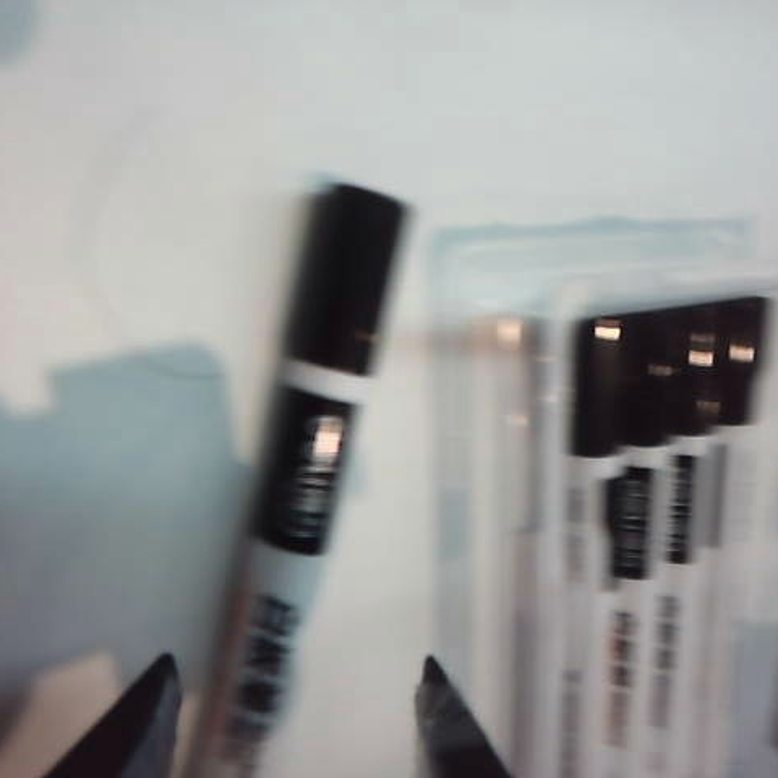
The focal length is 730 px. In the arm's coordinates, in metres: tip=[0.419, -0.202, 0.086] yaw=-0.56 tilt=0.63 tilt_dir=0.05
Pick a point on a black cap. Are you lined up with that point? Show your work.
Black cap: at (357, 222)
Spot straight below the gripper: (190, 566)
Gap right in the picture ≈ 0.023 m
Gap up in the picture ≈ 0.061 m
Picture right, in the arm's axes = (cos(yaw), sin(yaw)) = (cos(-0.56), sin(-0.56)) = (0.847, -0.531)
Picture up, in the arm's axes = (-sin(yaw), cos(yaw)) = (0.531, 0.847)
Move = gap right · picture right + gap up · picture up = 0.023 · (0.847, -0.531) + 0.061 · (0.531, 0.847) = (0.052, 0.039) m
Goal = tip + move = (0.419, -0.202) + (0.052, 0.039) = (0.471, -0.163) m
Length of the move = √(0.052² + 0.039²) = 0.065 m
Lined up (within 0.02 m)? 0.065 ≥ 0.02, so no
